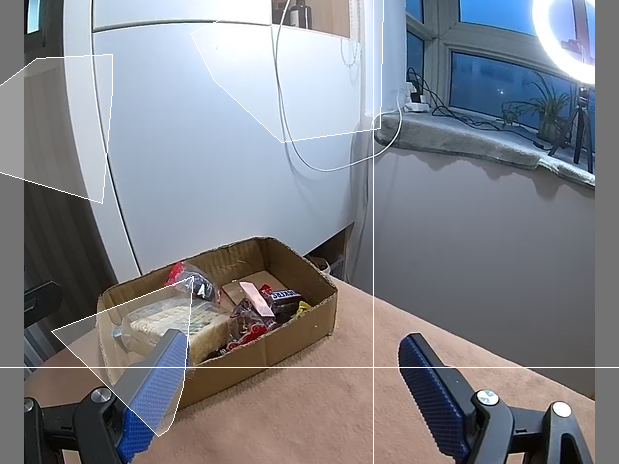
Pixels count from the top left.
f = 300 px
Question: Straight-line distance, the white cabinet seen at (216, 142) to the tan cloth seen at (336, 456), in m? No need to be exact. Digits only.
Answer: 0.44

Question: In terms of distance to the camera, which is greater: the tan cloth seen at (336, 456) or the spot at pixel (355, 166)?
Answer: spot at pixel (355, 166)

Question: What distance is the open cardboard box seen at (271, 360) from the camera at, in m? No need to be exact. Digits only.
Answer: 0.29

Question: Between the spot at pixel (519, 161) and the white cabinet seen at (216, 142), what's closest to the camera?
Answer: white cabinet seen at (216, 142)

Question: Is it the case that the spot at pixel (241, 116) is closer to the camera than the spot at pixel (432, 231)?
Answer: Yep

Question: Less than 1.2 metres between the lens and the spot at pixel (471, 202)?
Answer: Yep

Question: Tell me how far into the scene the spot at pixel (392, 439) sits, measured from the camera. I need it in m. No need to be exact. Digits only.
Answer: 0.22

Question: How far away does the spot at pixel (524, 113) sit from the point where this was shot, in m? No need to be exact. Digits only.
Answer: 0.84

